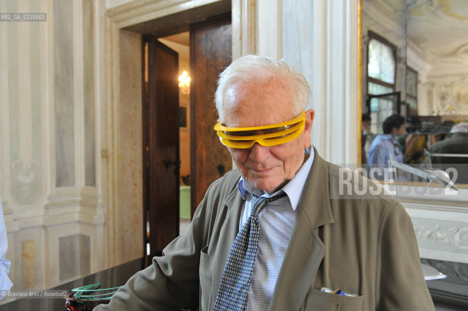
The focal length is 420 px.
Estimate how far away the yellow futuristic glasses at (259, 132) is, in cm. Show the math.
Edge pixels: (216, 134), (305, 123)
True span ≈ 16.8 cm
Span in pixels = √((305 − 216)² + (134 − 123)²) = 90 px
Distance = focal length × true span / span in pixels = 420 × 16.8 / 90 = 78.4 cm
